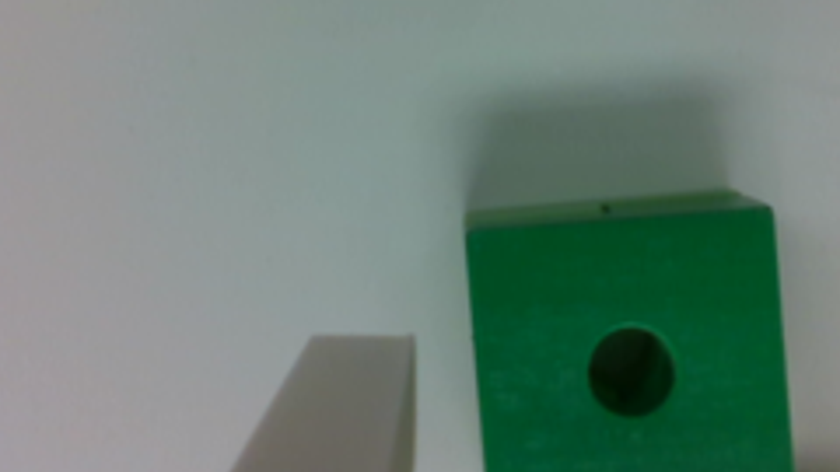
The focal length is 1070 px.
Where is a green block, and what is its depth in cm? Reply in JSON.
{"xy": [631, 340], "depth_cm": 22.6}
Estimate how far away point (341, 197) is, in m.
0.234
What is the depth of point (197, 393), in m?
0.235
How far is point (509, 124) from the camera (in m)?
0.234
